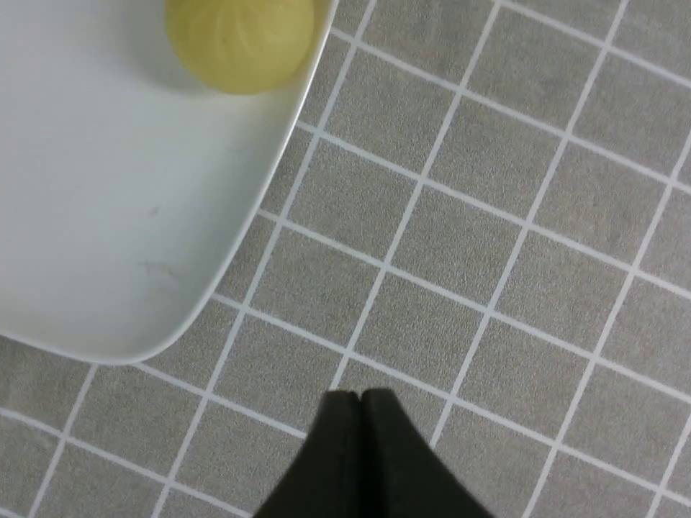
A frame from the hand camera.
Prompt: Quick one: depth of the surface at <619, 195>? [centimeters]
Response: Roughly 28.0 cm from the viewpoint.

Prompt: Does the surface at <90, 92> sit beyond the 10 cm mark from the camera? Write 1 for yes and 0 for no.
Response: 1

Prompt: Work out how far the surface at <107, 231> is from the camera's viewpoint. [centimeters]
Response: 26.7 cm from the camera.

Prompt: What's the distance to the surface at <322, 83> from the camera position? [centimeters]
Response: About 27.5 cm from the camera.

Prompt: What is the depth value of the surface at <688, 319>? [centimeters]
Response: The camera is 28.0 cm from the surface at <688, 319>.

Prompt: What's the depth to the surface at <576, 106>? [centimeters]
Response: Roughly 28.0 cm.

